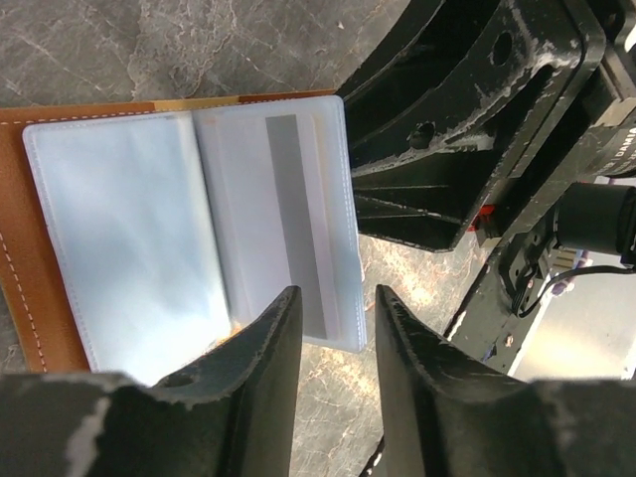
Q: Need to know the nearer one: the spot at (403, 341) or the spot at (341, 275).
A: the spot at (403, 341)
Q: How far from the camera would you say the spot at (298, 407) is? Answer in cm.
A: ~23.7 centimeters
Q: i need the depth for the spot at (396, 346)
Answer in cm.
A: ~9.0 centimeters
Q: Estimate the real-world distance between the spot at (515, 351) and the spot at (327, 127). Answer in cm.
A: ~34.6 centimeters
